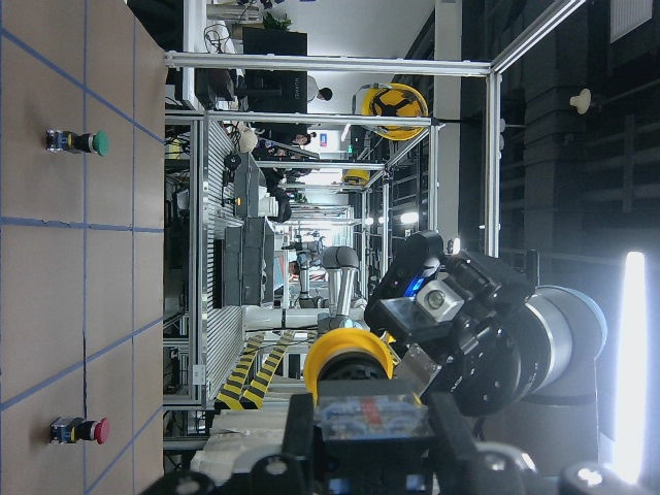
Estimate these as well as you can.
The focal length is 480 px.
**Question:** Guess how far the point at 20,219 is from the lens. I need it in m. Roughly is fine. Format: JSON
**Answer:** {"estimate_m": 0.65}

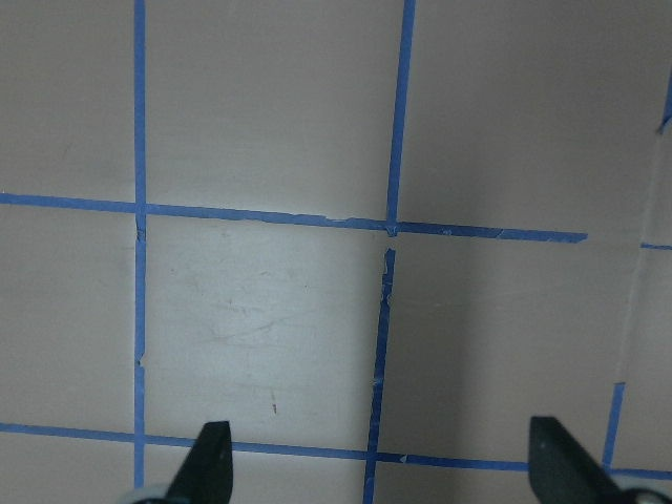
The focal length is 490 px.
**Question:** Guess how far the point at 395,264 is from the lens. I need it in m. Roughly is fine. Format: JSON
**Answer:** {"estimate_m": 0.47}

